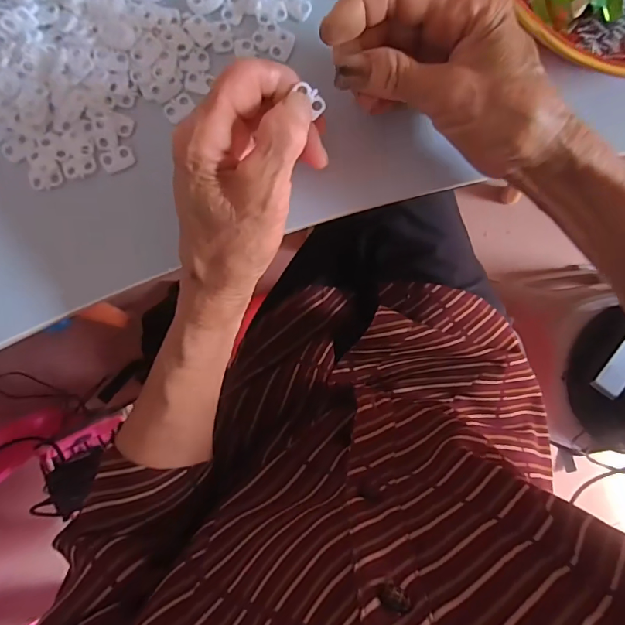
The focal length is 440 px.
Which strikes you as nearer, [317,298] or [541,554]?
[541,554]

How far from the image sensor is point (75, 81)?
0.25m

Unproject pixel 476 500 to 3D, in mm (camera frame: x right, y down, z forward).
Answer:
(95, 108, 255)

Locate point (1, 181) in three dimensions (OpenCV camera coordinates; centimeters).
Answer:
(-17.6, -7.5, 26.0)

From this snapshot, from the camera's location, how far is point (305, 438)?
1.131 ft

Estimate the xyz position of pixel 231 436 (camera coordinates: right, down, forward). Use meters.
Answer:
(-0.065, 0.100, 0.374)

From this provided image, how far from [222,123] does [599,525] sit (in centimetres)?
27.9

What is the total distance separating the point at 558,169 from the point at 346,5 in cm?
12.6

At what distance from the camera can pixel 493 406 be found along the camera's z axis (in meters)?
0.40

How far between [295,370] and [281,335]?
52 millimetres

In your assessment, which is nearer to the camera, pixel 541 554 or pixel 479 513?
pixel 541 554

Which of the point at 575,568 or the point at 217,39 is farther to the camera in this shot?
the point at 217,39

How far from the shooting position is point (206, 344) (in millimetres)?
248

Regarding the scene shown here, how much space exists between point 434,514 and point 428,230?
24.8 centimetres

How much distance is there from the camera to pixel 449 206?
43.1 centimetres

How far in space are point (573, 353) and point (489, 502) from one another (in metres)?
0.53

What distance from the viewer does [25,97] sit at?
0.25 meters

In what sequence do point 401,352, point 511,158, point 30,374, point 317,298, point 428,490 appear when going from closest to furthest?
point 511,158 → point 428,490 → point 401,352 → point 317,298 → point 30,374

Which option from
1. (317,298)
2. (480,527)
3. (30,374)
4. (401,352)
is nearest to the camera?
(480,527)

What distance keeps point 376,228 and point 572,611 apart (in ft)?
0.99

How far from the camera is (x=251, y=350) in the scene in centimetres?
41.8

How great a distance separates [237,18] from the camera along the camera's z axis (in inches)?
10.03

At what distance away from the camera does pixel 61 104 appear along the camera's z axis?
0.26m
